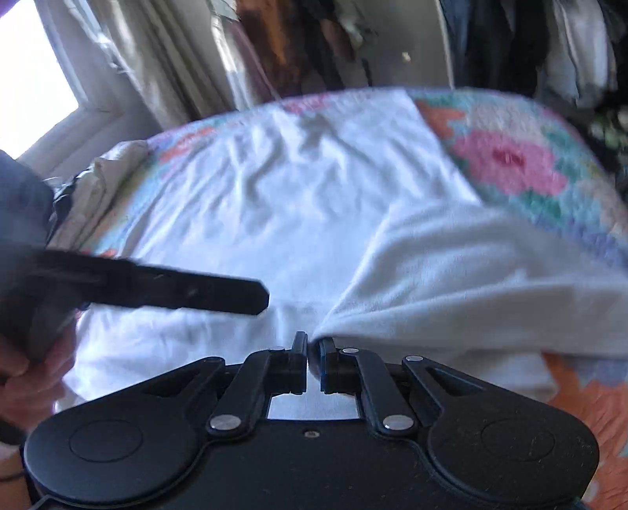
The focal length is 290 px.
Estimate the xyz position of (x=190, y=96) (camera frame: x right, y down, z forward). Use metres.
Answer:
(-0.597, -0.882, 1.185)

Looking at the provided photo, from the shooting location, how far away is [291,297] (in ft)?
0.795

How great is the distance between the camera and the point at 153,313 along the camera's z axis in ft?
0.924

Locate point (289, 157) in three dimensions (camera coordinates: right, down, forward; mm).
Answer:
(-32, -172, 415)

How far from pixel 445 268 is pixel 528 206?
174 millimetres

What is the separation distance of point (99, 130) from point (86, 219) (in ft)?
3.301

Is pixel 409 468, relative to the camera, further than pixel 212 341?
No

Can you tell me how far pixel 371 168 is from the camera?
32.8 cm

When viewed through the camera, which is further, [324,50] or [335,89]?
[335,89]

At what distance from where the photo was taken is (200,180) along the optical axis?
467mm

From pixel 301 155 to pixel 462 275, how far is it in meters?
0.332

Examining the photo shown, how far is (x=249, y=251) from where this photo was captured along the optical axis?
30.2 cm

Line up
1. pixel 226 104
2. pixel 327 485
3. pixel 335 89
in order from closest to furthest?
1. pixel 327 485
2. pixel 335 89
3. pixel 226 104

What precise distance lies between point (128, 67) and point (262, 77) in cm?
73.9

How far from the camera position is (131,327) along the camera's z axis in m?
0.284

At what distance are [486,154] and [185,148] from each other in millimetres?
683

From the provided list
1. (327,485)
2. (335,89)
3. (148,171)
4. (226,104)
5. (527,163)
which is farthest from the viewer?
(226,104)

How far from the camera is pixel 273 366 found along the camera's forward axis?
9.2cm

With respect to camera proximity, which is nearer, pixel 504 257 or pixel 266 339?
pixel 504 257

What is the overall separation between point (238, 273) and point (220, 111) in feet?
4.710

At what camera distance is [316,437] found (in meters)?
0.055

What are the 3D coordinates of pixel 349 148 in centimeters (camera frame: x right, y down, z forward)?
(5.4, -17.5, 38.4)

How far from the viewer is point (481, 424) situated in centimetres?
5.2
